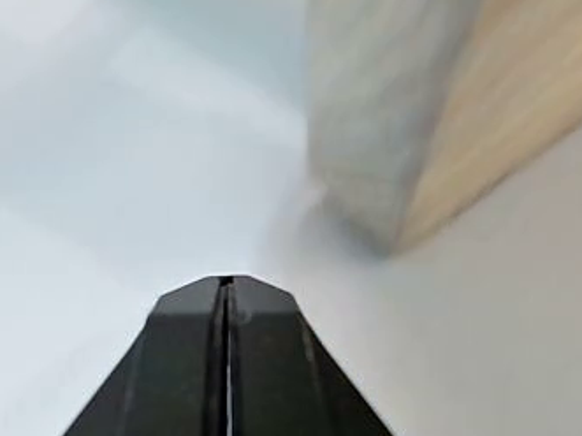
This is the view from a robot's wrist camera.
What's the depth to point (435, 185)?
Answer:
Estimated at 114 millimeters.
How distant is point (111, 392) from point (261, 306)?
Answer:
My estimate is 26 millimeters.
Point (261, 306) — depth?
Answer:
Its depth is about 79 millimeters.
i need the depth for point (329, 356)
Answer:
Roughly 70 millimeters.
